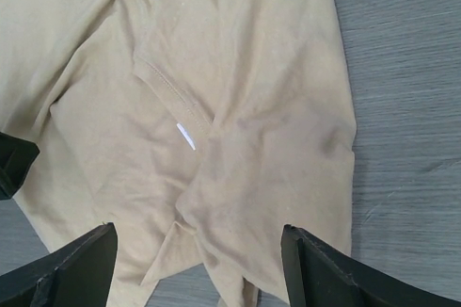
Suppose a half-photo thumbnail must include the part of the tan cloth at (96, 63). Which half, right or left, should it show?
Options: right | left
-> left
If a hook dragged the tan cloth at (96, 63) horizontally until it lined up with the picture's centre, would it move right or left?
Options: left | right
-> right
